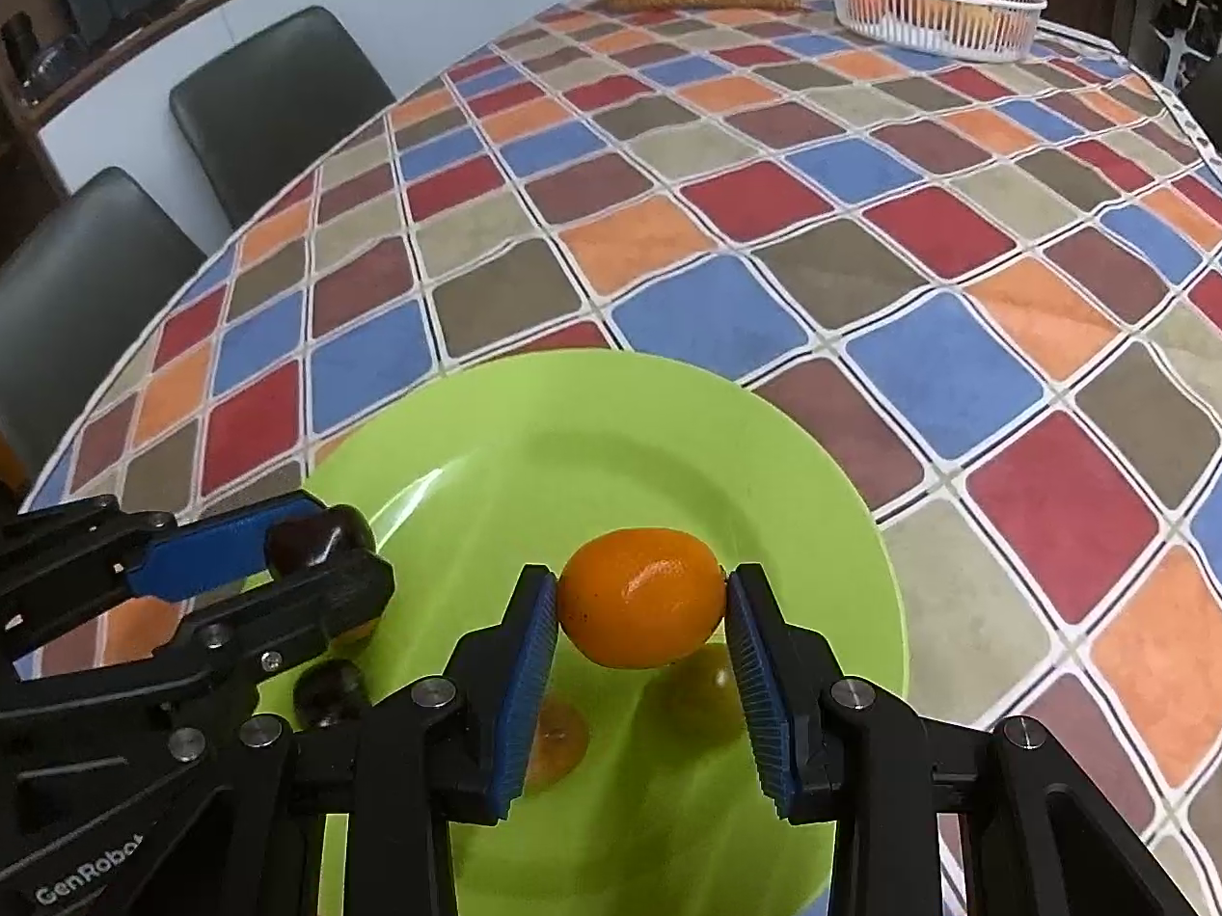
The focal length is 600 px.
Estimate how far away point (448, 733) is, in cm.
7.1
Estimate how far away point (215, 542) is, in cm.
12.0
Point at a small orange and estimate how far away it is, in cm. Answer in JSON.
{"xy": [641, 596], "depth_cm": 11.1}
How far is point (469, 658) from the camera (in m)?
0.088
